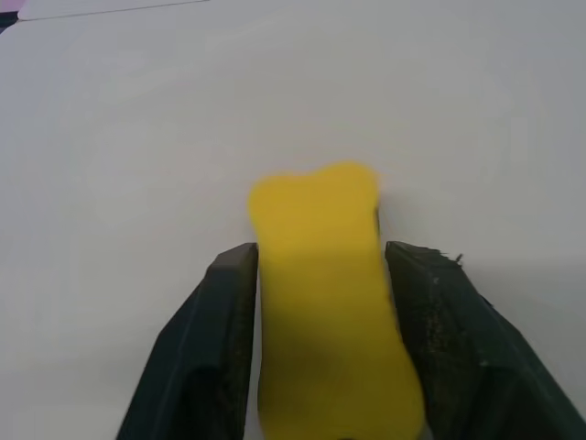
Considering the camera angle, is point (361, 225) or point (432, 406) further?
point (361, 225)

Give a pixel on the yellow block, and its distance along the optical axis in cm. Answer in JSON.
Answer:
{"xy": [328, 293], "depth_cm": 8.6}

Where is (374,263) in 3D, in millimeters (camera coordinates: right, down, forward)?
(20, 10, 89)

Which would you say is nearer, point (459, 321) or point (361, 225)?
point (459, 321)

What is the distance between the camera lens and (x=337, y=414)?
0.07 m

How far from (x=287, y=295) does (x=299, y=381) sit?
0.79 inches

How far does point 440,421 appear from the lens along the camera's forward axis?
6.5 cm

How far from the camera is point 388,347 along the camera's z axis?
7.7 centimetres

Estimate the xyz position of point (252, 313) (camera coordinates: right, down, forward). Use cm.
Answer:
(-1.0, 2.1, 8.5)

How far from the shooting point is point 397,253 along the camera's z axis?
0.09 m

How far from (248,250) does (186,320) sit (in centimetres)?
2.8

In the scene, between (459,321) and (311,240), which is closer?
(459,321)

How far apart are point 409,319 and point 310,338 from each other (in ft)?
0.07

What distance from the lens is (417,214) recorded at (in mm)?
113

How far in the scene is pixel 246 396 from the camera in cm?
7.9

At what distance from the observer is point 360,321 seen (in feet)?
0.27

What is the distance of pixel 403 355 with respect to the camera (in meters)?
0.08
